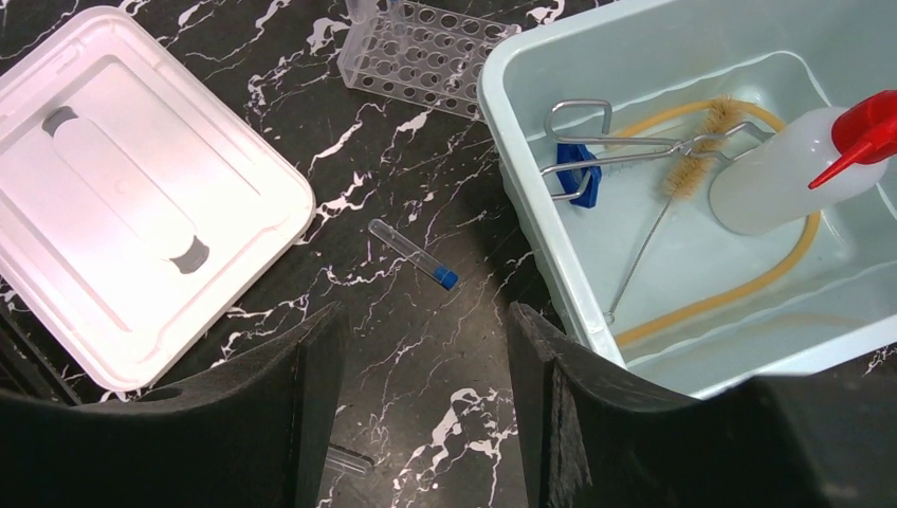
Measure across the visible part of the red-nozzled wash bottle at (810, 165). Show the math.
Actual span ≈ 5.8 cm
Opposite edges: (793, 122), (827, 206)
Span in pixels = √((827 − 793)² + (206 − 122)²) = 91 px
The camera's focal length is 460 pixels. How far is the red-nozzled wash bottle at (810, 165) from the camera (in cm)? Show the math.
Distance from the camera = focal length × actual span / span in pixels = 460 × 5.8 / 91 = 29.3 cm
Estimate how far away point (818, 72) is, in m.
0.351
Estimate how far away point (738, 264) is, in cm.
36.2
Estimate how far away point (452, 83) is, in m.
0.396
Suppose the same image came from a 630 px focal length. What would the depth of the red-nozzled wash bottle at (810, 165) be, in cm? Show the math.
Distance from the camera = focal length × actual span / span in pixels = 630 × 5.8 / 91 = 40.2 cm
